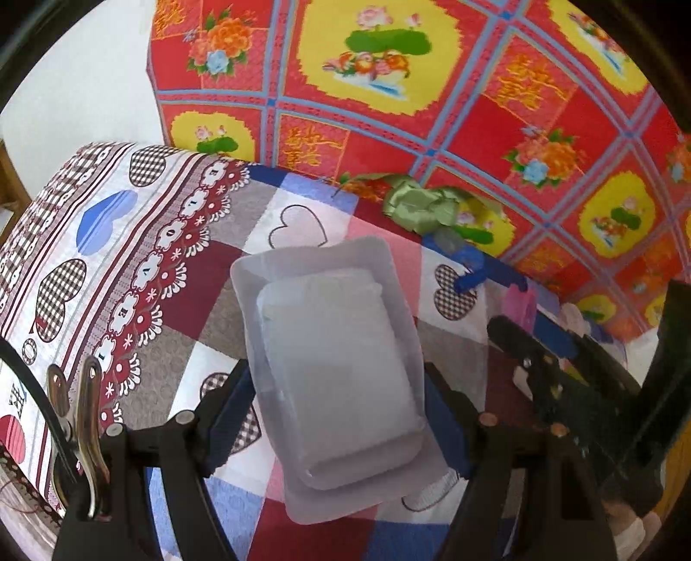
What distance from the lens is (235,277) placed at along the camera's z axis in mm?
109

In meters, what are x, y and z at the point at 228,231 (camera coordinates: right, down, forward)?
(-0.088, -0.053, 0.205)

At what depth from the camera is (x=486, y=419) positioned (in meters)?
0.070

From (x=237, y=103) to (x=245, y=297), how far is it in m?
0.204

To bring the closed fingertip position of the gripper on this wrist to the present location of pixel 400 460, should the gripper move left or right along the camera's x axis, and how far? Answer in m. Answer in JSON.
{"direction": "right", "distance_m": 0.028}

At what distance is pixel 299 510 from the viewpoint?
3.18 inches

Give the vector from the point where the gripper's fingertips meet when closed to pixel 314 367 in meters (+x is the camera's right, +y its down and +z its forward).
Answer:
(-0.007, -0.008, -0.033)

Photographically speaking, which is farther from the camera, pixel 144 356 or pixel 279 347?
pixel 144 356

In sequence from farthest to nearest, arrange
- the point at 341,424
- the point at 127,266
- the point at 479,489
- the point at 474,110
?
1. the point at 127,266
2. the point at 474,110
3. the point at 341,424
4. the point at 479,489

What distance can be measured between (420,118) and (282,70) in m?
0.119

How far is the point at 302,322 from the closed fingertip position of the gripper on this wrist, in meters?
0.038

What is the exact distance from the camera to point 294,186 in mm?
240

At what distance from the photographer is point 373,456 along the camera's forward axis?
0.290 ft

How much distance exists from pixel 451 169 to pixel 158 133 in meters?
0.334

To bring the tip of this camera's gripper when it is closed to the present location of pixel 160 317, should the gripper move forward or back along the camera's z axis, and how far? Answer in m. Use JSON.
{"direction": "forward", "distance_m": 0.031}

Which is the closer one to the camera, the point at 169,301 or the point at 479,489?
the point at 479,489

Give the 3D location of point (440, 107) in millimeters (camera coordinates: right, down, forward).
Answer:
(82, -145, 155)

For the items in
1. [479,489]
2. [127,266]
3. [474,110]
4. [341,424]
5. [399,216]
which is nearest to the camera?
[479,489]

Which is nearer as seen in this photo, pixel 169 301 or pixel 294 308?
pixel 294 308

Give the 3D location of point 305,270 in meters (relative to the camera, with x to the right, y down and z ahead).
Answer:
(-0.012, -0.011, 0.116)

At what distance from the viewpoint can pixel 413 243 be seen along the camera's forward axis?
242 mm

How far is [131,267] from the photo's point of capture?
172mm

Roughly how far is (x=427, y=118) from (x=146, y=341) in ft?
0.889

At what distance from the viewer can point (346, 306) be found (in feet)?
0.359

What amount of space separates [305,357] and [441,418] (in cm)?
5.6

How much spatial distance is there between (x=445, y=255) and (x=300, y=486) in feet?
0.761

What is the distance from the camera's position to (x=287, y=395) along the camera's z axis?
3.64 inches
